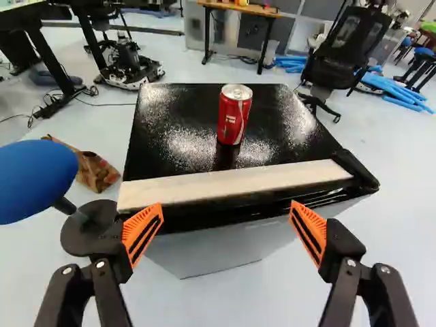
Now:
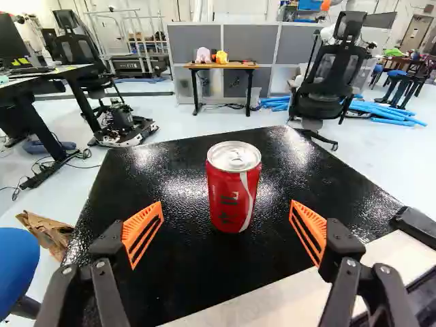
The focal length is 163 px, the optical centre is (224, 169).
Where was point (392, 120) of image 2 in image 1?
[402, 102]
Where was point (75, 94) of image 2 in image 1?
[81, 23]
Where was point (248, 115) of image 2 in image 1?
[259, 73]
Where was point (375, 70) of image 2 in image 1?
[403, 44]
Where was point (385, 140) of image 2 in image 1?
[388, 121]
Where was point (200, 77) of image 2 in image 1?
[214, 18]
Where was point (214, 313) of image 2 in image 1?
[214, 174]
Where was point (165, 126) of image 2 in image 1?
[171, 72]
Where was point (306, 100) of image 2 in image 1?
[321, 64]
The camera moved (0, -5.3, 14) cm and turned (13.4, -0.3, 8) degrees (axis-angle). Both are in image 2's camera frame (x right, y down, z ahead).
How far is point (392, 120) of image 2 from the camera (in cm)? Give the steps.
Match in image 1: (402, 102)
Lens distortion: too large to triangulate
Depth by eye: about 239.2 cm
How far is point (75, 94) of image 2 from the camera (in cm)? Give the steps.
Match in image 1: (81, 23)
Lens distortion: too large to triangulate
Depth by eye: about 165.3 cm
